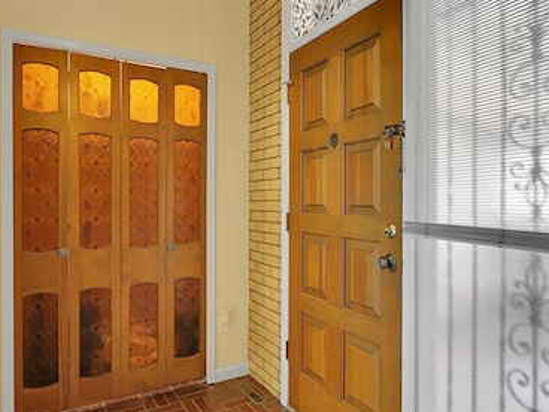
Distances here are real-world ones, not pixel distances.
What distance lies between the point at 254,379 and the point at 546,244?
2312 mm

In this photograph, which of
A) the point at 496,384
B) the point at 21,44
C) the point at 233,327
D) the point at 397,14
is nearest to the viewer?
the point at 496,384

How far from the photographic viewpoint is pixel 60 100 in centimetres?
245

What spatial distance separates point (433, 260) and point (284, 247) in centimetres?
112

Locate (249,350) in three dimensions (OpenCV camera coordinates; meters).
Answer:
(-0.19, 1.09, 3.12)

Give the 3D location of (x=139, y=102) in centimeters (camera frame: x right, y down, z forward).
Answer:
(-90, -69, 270)

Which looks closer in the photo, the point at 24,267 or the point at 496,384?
the point at 496,384

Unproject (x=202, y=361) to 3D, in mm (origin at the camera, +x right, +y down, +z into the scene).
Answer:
(-531, 1135, 2983)

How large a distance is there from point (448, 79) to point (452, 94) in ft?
0.21

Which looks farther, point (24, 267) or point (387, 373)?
point (24, 267)

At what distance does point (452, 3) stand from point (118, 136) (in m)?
2.01

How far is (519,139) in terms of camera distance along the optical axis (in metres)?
1.36

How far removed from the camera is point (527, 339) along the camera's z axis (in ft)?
4.47

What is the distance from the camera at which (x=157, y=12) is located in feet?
9.12

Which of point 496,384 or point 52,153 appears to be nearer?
point 496,384

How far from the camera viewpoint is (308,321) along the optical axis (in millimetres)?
2423

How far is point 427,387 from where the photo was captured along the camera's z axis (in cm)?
171

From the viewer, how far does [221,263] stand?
3.03 metres

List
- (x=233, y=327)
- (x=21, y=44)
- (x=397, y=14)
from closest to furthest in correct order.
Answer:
(x=397, y=14) < (x=21, y=44) < (x=233, y=327)

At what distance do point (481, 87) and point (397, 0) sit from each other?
1.99 ft

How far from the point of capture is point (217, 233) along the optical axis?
3011 mm

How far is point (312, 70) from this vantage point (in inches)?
92.9

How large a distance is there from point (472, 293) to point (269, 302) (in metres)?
1.57
